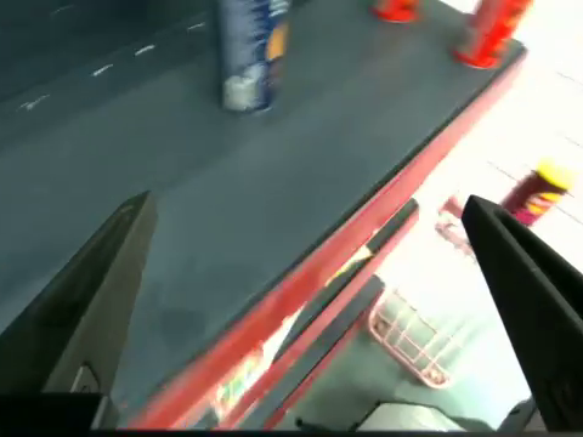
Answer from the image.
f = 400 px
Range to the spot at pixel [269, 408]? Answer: 0.982 metres, roughly.
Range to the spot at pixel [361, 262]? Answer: 0.809 metres, roughly.
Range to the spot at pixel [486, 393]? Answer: 1.194 metres, roughly.
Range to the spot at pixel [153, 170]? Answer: 0.391 metres, roughly.
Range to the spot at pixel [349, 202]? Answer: 0.388 metres, roughly.
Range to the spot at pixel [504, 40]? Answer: 0.522 metres, roughly.
